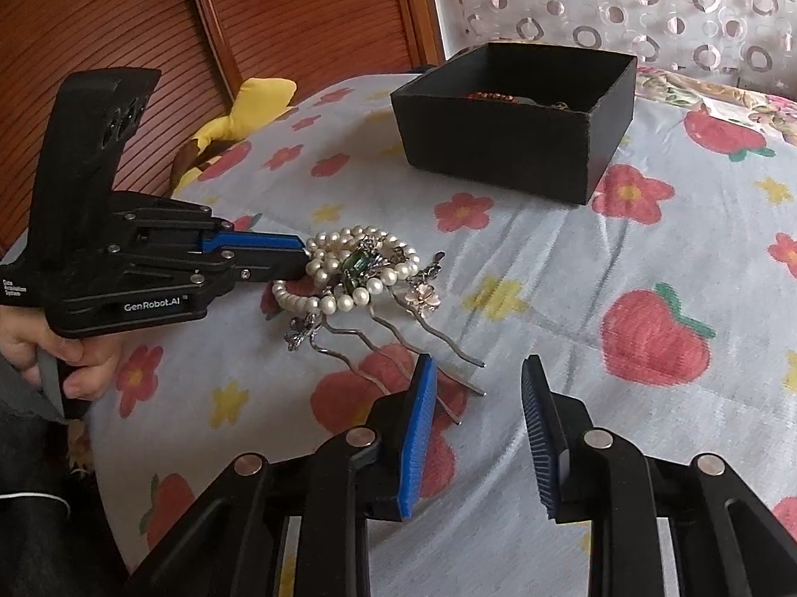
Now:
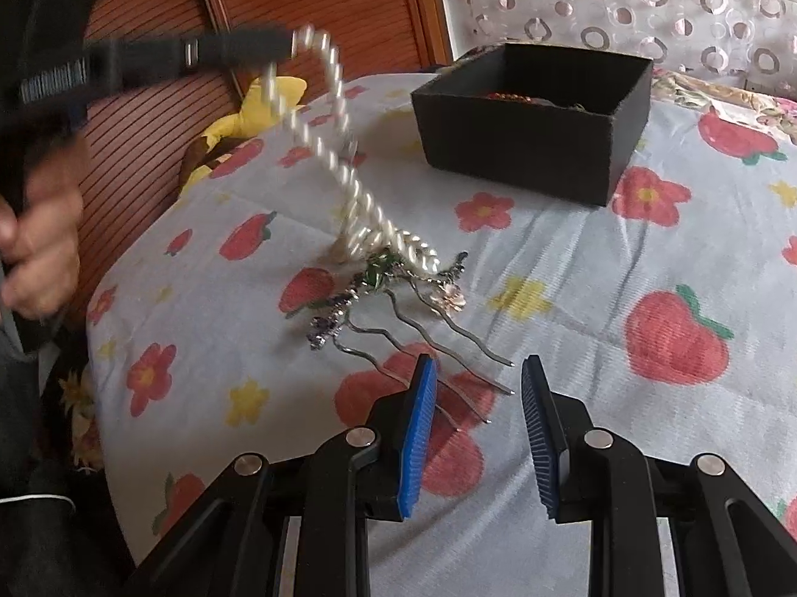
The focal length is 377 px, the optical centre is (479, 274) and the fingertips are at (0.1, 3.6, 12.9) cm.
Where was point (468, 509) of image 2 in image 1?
[440, 511]
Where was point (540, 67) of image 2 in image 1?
[522, 65]
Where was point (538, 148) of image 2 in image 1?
[516, 148]
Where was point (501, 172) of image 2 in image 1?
[480, 172]
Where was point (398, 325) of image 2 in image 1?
[373, 326]
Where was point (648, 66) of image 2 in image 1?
[631, 62]
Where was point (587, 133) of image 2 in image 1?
[565, 131]
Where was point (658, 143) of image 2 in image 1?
[642, 140]
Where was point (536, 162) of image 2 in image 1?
[515, 161]
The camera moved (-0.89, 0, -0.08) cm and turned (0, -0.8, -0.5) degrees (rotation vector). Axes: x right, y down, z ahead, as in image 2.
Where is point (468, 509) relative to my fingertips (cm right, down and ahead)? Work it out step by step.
Same point in image 1: (440, 511)
Lens distortion: too large to triangulate
Estimated depth ~ 11.0 cm
Right of the camera ~ -0.3 cm
Down from the camera ~ 8.0 cm
Offset = (right, down, depth) - fingertips = (-0.3, 8.0, 11.0) - (0.1, 3.6, 12.9) = (-0.4, 4.4, -1.9) cm
Is that point where the fingertips would close? no
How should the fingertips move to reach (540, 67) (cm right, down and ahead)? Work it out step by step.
Same point in image 1: (522, 65)
Lens distortion: too large to triangulate
Estimated depth ~ 27.1 cm
Right of the camera ~ 5.0 cm
Down from the camera ~ -16.9 cm
Offset = (right, down, depth) - fingertips = (5.0, -16.9, 27.1) - (0.1, 3.6, 12.9) = (4.9, -20.5, 14.2) cm
Is that point where the fingertips would close? no
